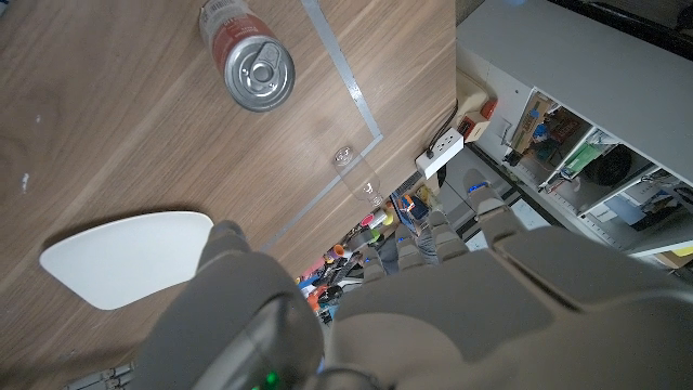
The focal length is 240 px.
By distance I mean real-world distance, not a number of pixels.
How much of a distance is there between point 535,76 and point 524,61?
124 mm

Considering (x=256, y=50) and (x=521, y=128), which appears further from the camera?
(x=521, y=128)

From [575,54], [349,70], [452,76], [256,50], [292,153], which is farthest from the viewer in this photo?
[575,54]

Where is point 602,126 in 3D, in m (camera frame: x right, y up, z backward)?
(1.254, 0.365, -1.180)

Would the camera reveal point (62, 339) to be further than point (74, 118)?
Yes

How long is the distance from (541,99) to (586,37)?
16.01 inches

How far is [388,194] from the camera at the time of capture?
2.609ft

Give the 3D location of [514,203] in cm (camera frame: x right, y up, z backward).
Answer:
(139.7, 3.0, -200.5)

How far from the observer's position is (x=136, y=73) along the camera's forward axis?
25.7 cm

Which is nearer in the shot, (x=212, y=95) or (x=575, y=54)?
(x=212, y=95)

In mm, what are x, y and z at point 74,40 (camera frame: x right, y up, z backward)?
(-249, 139, -219)

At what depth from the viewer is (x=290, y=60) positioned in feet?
0.761

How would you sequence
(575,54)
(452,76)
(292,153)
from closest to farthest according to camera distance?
(292,153), (452,76), (575,54)

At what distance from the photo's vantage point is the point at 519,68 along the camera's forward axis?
4.699 feet

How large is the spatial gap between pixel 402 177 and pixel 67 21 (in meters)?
0.700

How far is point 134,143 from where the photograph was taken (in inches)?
11.82

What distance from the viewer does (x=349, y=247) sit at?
4.011 ft

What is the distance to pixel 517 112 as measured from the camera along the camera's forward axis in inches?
62.32

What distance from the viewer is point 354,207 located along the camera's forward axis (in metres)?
0.731

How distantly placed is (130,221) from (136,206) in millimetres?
22

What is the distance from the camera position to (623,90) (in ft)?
3.937

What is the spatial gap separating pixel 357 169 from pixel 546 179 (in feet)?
6.751

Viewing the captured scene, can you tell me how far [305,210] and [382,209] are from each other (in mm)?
646
